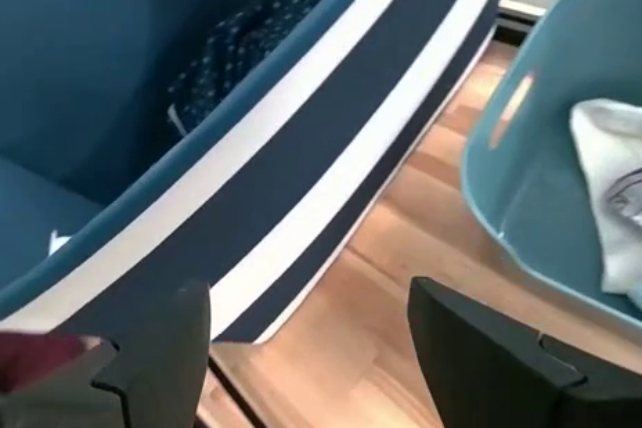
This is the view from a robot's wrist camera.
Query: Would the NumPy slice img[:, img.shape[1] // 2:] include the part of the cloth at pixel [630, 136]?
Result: Yes.
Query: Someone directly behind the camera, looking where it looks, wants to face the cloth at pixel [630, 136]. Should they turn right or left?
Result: Right.
